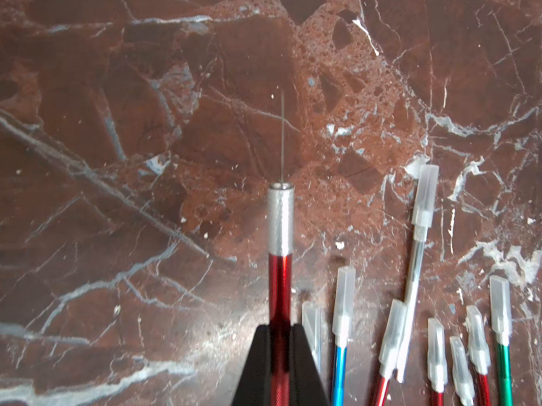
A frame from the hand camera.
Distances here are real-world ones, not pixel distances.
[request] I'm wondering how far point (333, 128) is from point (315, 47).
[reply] about 4.9 cm
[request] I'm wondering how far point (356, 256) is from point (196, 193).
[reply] about 11.2 cm
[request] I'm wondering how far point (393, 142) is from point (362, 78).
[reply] about 4.6 cm
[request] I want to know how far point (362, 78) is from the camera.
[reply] about 17.0 cm
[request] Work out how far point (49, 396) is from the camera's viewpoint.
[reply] about 15.0 cm
